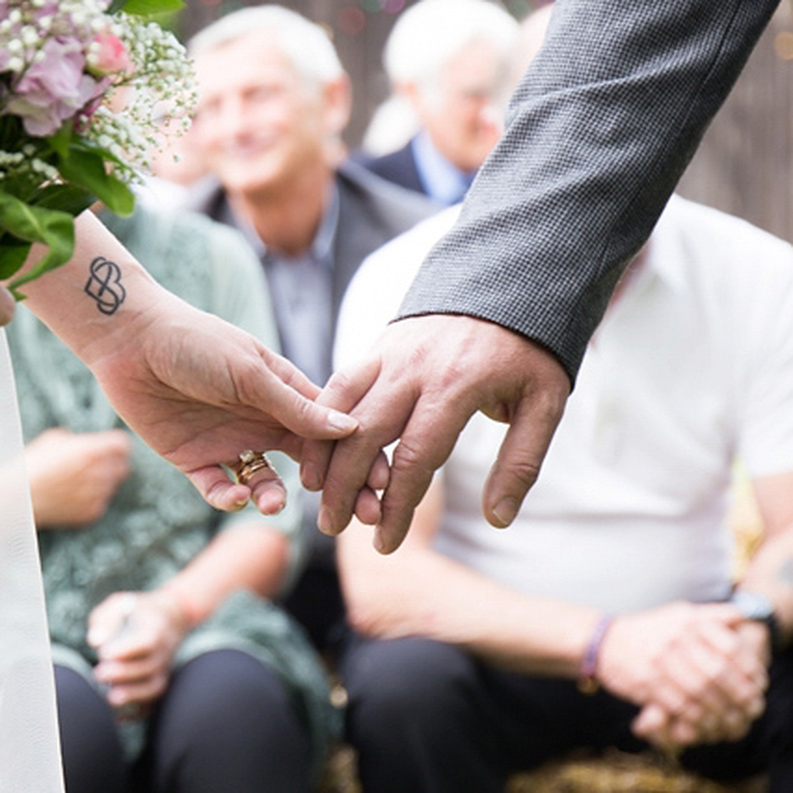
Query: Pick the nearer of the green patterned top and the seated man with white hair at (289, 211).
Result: the green patterned top
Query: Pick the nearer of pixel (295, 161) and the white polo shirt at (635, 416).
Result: the white polo shirt at (635, 416)
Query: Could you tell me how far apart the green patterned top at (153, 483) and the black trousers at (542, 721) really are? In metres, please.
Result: 0.38 m
